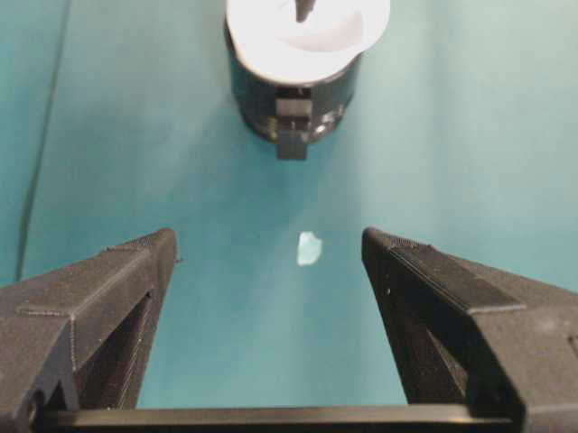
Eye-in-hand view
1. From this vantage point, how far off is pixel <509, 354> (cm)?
8
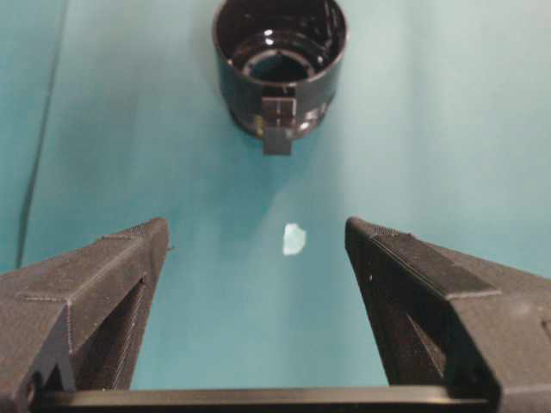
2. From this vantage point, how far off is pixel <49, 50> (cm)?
36
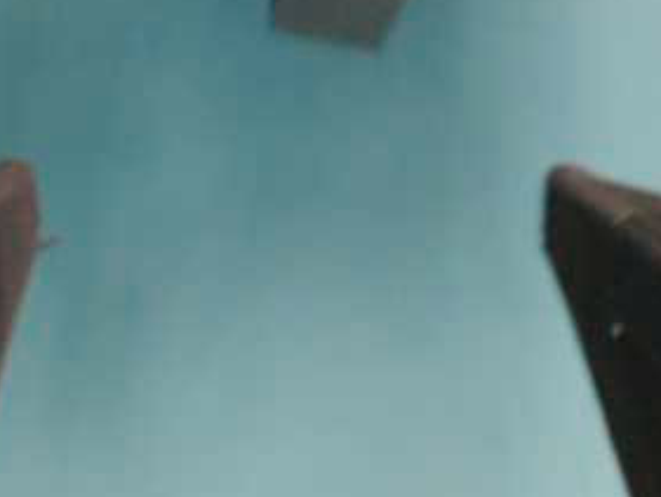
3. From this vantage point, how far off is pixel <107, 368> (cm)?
22
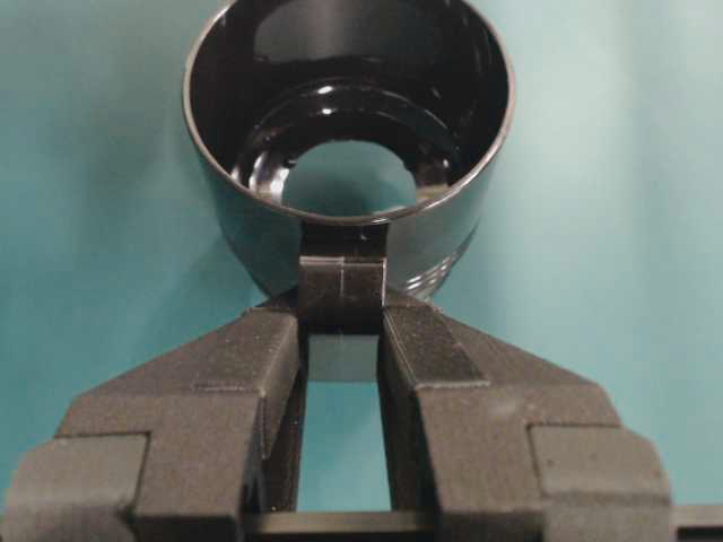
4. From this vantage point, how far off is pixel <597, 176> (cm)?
23
